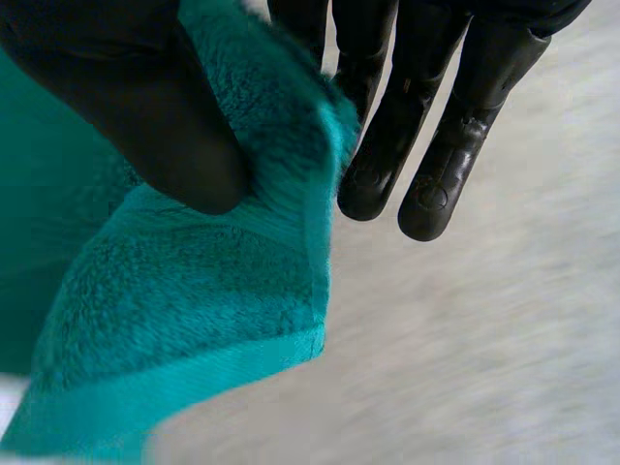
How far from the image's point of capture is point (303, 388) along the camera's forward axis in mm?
580

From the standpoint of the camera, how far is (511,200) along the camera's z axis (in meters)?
0.625

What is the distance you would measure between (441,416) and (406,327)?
0.159 meters

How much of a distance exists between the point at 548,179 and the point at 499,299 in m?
0.218

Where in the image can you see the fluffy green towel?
(194,320)

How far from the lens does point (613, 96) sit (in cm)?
64.9

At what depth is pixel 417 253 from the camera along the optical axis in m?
0.603

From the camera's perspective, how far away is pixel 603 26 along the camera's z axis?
0.643 meters

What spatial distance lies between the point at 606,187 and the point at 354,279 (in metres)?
0.473

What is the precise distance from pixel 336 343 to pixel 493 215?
328mm

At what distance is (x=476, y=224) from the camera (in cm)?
61.7

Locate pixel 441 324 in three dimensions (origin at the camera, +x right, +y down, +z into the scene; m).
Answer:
(0.216, 0.152, 0.611)

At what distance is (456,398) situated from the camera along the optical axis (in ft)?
2.024

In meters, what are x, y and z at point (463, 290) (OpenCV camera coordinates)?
(0.254, 0.098, 0.616)

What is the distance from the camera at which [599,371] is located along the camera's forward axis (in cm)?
65.6
